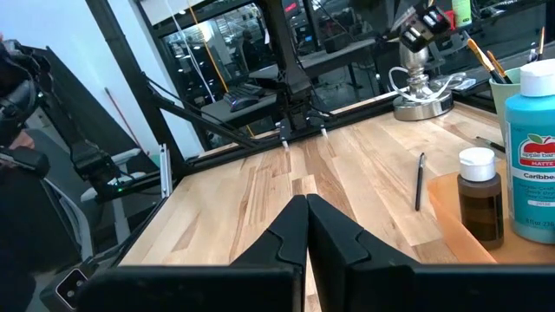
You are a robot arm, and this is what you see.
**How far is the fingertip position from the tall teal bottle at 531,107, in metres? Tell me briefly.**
0.220 meters.

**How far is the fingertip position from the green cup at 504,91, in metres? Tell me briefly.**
0.387 meters.

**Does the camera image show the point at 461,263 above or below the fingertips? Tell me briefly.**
The point at 461,263 appears below the fingertips in the camera image.

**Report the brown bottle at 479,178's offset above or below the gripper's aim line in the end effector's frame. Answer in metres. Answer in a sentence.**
It's 0.050 meters down in the gripper's frame.

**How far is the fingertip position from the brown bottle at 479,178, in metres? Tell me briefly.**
0.213 meters.

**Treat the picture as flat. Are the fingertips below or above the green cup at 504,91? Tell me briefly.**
In the picture, the fingertips are below the green cup at 504,91.

